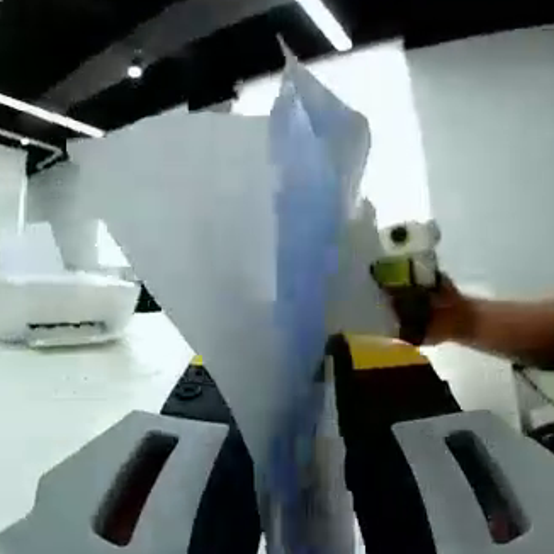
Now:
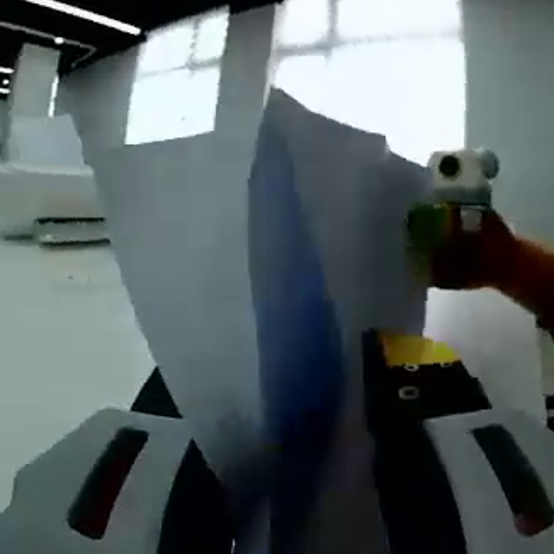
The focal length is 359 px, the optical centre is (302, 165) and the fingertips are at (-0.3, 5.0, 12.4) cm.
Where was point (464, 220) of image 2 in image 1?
[418, 274]
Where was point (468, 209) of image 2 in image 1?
[421, 264]
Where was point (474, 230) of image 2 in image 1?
[428, 284]
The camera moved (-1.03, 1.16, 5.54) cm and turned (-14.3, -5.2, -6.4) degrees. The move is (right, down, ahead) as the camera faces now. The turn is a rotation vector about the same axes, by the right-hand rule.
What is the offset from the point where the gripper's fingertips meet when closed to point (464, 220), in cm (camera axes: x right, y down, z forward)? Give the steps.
In image 1: (418, 274)
Lens distortion: too large to triangulate
Depth by eye ≈ 31.0 cm
Right of the camera ≈ 15.3 cm
Down from the camera ≈ 5.1 cm
From the fingertips = (right, down, depth) − fingertips = (15.3, 5.1, 31.0) − (-0.3, 5.0, 12.4) = (15.6, 0.1, 18.6) cm
Is that point where the fingertips would close? no
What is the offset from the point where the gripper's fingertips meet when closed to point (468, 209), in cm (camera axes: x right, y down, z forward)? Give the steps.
In image 1: (421, 264)
Lens distortion: too large to triangulate
Depth by eye ≈ 32.4 cm
Right of the camera ≈ 16.3 cm
Down from the camera ≈ 4.4 cm
From the fingertips = (right, down, depth) − fingertips = (16.3, 4.4, 32.4) − (-0.3, 5.0, 12.4) = (16.6, -0.6, 20.0) cm
Is that point where the fingertips would close? no
